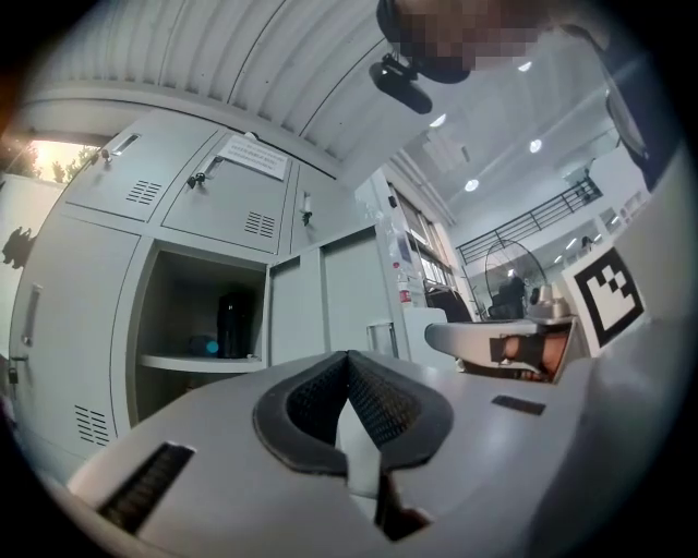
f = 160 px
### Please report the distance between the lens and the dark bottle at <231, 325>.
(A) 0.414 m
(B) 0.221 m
A

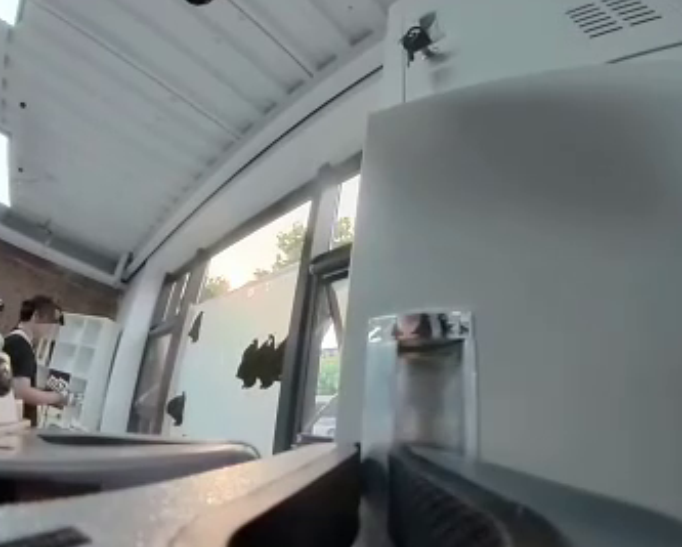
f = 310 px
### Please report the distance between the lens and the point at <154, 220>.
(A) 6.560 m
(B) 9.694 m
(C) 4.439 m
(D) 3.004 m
D

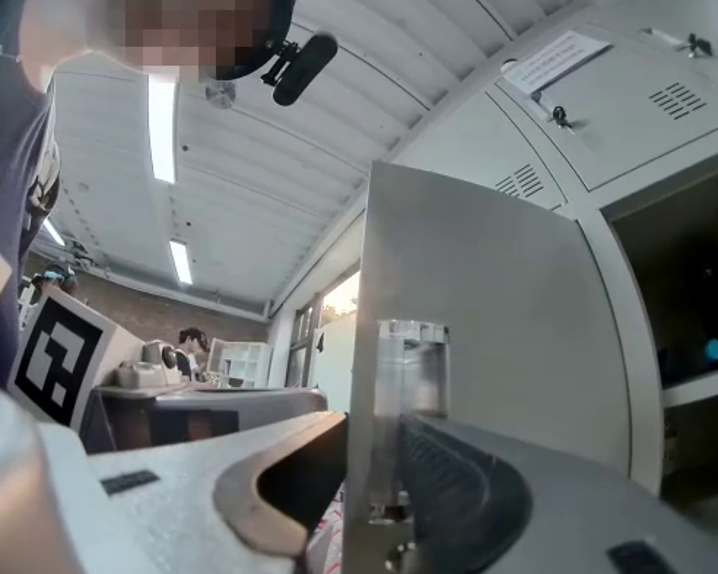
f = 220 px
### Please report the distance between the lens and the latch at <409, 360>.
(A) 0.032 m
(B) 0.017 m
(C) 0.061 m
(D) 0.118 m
D

